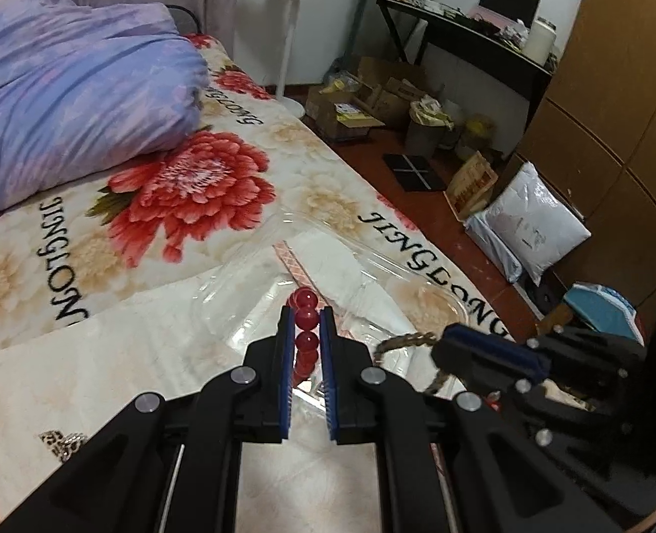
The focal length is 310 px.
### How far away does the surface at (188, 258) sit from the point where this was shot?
Approximately 32.9 cm.

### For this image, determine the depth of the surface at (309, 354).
12.0 cm, roughly.

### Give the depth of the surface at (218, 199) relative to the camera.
The surface at (218, 199) sits about 39.3 cm away.

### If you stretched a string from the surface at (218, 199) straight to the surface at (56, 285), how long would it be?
Just about 24.7 cm.

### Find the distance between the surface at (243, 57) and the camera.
Roughly 123.0 cm.

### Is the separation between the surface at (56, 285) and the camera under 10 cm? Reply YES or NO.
NO

